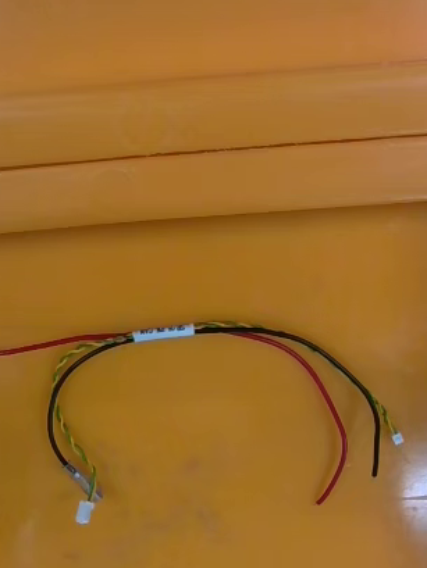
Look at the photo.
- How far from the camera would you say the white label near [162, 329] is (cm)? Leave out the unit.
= 21.1
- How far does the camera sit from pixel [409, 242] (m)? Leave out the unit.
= 0.209
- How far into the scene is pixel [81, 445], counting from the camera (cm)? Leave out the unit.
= 22.4
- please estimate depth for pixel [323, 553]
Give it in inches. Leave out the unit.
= 9.7
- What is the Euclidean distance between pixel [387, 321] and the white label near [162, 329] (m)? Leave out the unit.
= 0.087
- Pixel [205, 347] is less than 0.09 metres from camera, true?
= No.
